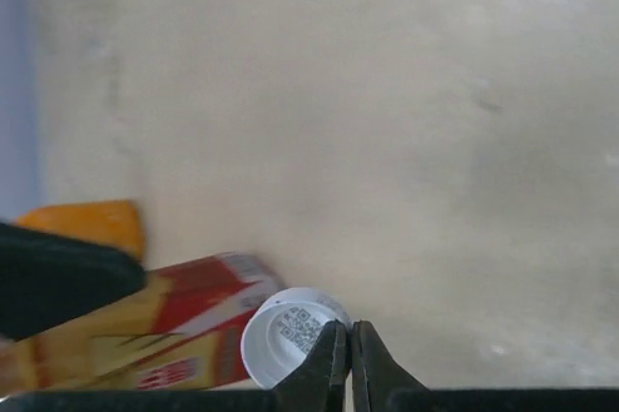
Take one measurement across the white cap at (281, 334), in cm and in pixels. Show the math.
Physical span ≈ 3.0 cm
Endpoints: (244, 363), (330, 297)
Span in pixels = √((330 − 244)² + (363 − 297)²) = 108 px
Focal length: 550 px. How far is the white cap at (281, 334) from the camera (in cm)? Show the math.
Depth = focal length × physical span / span in pixels = 550 × 3.0 / 108 = 15.3 cm
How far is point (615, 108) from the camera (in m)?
0.171
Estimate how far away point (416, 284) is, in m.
0.239
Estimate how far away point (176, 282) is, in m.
0.288
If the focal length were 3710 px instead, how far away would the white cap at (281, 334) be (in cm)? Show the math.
Depth = focal length × physical span / span in pixels = 3710 × 3.0 / 108 = 103.1 cm
